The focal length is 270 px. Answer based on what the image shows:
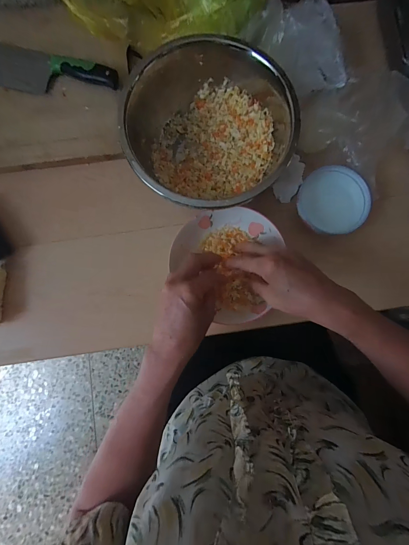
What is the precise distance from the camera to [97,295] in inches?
20.62

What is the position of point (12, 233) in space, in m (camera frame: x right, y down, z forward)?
(-0.324, -0.066, 0.449)

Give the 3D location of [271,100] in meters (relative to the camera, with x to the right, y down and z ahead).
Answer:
(0.111, -0.285, 0.440)

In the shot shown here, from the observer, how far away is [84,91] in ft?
1.482

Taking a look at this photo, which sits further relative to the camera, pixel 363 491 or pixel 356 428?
pixel 356 428

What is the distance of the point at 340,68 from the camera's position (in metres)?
0.406

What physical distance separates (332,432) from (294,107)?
15.93 inches

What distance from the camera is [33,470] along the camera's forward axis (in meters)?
0.979

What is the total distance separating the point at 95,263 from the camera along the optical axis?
52.0cm

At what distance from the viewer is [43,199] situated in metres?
0.455

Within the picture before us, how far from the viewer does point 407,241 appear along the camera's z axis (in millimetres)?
469

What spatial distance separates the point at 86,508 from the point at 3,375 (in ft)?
3.150

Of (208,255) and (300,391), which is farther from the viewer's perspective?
(300,391)

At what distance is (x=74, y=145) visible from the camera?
45.6cm

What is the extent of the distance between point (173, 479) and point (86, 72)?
587 millimetres

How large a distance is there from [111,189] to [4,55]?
26.4 cm

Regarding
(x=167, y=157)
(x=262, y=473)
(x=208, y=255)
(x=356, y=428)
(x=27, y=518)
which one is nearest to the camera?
(x=262, y=473)

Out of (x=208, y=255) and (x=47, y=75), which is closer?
(x=208, y=255)

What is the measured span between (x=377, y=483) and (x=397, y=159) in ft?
1.573

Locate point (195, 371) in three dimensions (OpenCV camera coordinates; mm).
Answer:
(-22, 232, 625)

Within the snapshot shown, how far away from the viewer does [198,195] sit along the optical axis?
432 mm

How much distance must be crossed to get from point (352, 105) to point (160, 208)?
38.6 centimetres

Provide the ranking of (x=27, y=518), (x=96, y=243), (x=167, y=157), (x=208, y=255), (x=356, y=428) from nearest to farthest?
(x=356, y=428) < (x=208, y=255) < (x=167, y=157) < (x=96, y=243) < (x=27, y=518)
